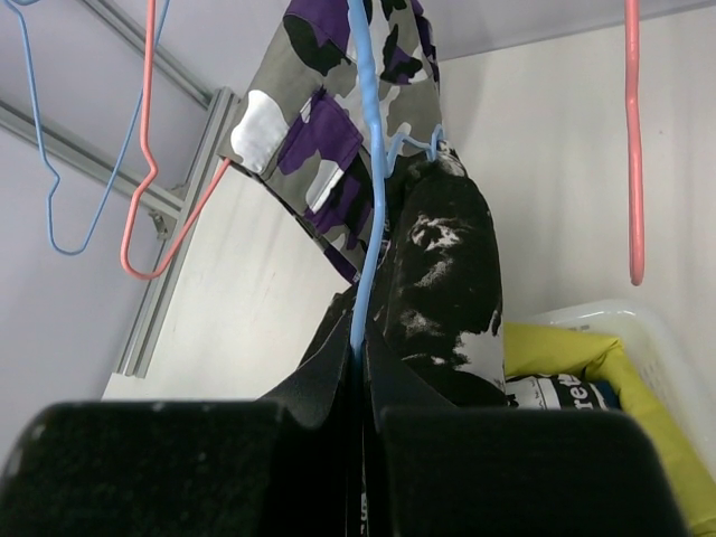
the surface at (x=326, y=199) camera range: 15.5 in
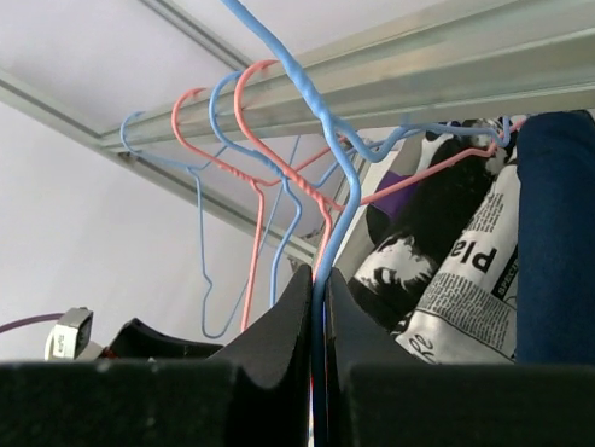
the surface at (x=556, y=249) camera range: 9.6 in
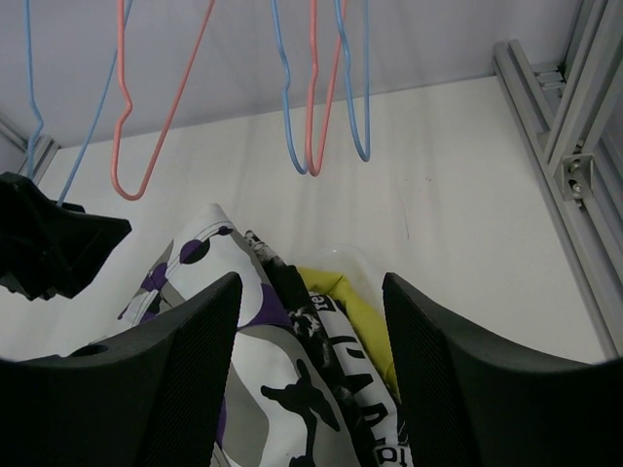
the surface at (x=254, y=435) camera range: 10.4 in
